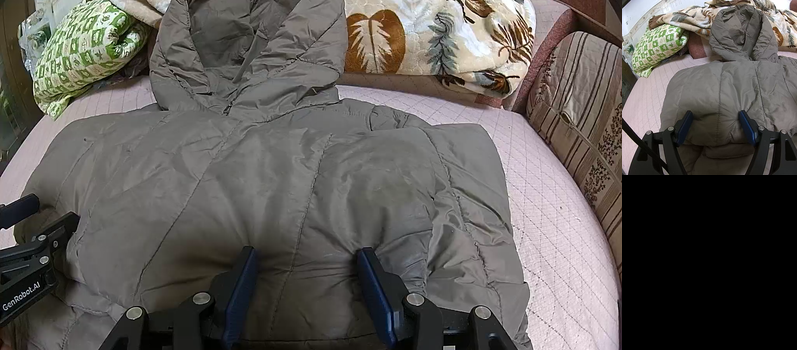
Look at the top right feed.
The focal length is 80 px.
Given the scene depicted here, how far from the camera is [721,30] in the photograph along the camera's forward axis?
0.229 m

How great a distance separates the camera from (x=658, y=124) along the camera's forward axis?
186 millimetres

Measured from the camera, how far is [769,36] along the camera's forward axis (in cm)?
20.0

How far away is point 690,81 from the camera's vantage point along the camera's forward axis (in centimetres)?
16.8

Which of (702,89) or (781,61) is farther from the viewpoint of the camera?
(781,61)

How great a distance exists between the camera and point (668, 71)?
0.380 metres

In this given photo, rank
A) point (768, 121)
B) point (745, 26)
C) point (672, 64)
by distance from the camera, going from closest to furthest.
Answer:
point (768, 121), point (745, 26), point (672, 64)

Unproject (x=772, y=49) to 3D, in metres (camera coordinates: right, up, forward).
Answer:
(0.214, 0.137, 0.206)

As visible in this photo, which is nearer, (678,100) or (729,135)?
(729,135)

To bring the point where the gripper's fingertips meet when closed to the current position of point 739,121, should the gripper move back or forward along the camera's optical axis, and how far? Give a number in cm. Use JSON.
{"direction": "back", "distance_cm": 3.2}

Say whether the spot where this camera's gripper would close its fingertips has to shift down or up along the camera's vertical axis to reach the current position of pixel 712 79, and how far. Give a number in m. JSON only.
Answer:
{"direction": "up", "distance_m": 0.054}

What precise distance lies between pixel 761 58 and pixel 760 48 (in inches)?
1.72

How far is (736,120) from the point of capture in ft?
0.326

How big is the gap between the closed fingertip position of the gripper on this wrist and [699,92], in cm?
4.1

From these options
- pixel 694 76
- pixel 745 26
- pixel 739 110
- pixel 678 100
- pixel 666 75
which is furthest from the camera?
pixel 666 75

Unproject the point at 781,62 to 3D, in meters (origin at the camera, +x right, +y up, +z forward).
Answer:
(0.231, 0.085, 0.186)

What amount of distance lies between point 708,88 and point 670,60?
43.8cm

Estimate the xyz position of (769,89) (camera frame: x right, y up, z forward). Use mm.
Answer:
(99, -2, 111)

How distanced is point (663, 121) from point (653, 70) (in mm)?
469

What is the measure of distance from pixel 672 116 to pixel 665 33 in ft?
1.197

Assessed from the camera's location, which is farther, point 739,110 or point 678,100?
point 678,100

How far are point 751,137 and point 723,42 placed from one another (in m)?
0.271

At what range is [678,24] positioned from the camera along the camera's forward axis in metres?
0.285

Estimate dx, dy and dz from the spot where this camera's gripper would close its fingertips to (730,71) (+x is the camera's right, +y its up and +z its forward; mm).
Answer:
(32, 71, 30)

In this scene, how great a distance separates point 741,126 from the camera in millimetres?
92

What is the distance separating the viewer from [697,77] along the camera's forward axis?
0.170m

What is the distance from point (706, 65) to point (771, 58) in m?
0.210
